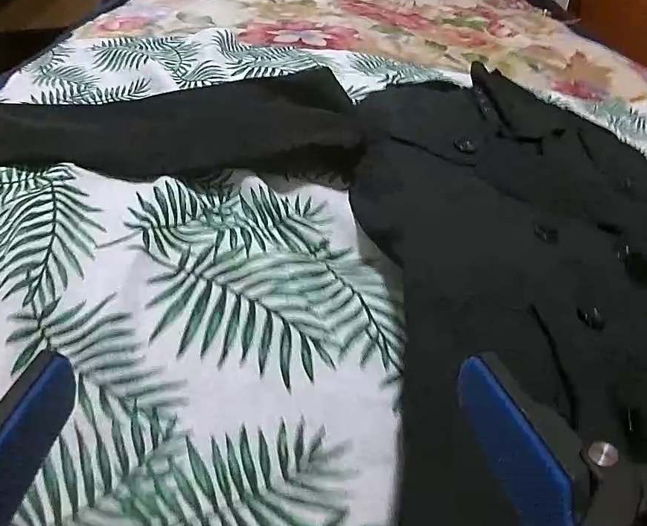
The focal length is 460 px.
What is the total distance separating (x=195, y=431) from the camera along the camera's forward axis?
0.194m

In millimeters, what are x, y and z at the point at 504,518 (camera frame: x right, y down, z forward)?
(77, 106, 158)

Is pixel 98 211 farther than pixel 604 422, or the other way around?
pixel 98 211

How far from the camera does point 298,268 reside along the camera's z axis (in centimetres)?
28.1

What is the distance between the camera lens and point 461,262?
281 millimetres

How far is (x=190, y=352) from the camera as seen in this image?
226mm

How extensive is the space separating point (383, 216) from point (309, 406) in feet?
0.500

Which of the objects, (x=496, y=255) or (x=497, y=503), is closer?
(x=497, y=503)

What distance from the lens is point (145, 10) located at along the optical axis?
760 millimetres

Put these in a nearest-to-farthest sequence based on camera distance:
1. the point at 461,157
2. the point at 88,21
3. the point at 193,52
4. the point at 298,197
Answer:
the point at 298,197, the point at 461,157, the point at 193,52, the point at 88,21

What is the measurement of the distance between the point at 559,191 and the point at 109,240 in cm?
40.9

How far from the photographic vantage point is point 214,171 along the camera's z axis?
1.109 ft

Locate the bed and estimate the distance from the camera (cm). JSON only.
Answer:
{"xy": [154, 265], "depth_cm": 26.4}

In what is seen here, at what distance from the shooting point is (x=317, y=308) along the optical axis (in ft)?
0.838

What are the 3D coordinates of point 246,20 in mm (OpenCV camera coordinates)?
(-134, -442, 743)

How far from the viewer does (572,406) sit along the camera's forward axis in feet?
0.702

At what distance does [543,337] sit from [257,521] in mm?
188

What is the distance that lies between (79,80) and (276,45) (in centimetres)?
30.3
